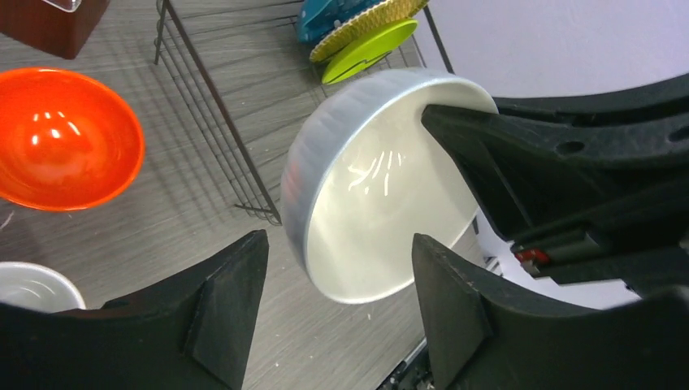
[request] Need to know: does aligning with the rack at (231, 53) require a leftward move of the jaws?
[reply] yes
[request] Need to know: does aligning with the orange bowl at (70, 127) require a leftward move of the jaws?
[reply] yes
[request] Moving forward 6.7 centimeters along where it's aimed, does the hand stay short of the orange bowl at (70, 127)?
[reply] yes
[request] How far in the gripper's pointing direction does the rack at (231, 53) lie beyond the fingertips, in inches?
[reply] Looks like 13.1 inches.
